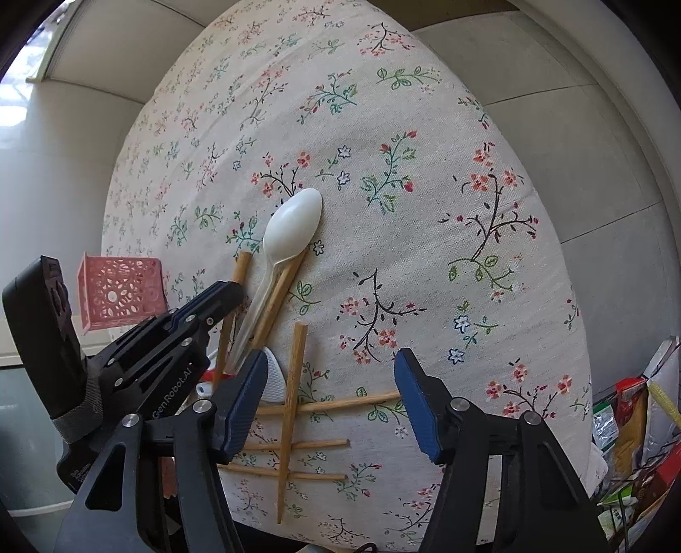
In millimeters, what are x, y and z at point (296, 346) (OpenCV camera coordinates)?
(-23, 38, 167)

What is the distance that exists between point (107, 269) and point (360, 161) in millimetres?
266

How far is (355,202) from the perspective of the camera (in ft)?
0.498

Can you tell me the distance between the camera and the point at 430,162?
0.419 feet

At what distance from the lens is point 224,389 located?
8.6 centimetres

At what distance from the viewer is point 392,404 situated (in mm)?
147

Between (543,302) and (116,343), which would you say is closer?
(543,302)

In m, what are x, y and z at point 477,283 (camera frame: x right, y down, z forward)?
(0.076, -0.002, 0.122)

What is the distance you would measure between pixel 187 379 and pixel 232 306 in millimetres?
73

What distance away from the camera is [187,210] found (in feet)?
0.773

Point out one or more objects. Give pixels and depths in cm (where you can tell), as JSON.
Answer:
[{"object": "white spoon", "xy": [294, 221], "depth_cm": 16.4}, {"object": "pink perforated basket", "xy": [121, 294], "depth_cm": 20.9}, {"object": "ribbed white utensil", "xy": [273, 379]}]

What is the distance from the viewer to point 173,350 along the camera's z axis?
114mm

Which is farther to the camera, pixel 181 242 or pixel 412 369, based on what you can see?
pixel 181 242

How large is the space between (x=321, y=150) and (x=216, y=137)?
0.468ft

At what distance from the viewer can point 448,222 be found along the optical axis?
12.7 centimetres

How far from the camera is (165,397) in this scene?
96mm

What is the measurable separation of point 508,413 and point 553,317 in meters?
0.060

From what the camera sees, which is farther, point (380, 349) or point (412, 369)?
point (380, 349)
